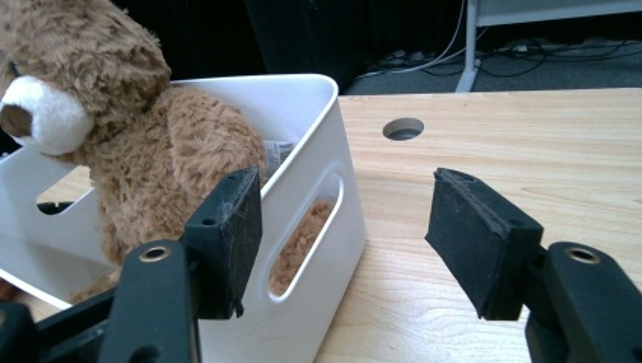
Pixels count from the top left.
Given pixel (137, 145) and pixel (514, 232), return the one closer to the camera. Tell me briefly.

It looks like pixel (514, 232) is nearer.

How far into the scene is pixel (130, 158), counting from the camera? Tell me briefly.

Estimated at 0.237 m.

Can you tell me whether the bear at (114, 127) or pixel (471, 238) is closer to the camera? Tell me briefly.

Going with pixel (471, 238).

Looking at this photo, what's the depth of pixel (414, 173)? Tell me briefly.

I'd say 0.341 m.

Less than 0.11 m between the lens and pixel (149, 182)?

No.

Along the viewing direction, how far away is pixel (468, 105)? Tell me briefly.

Depth: 0.407 m.

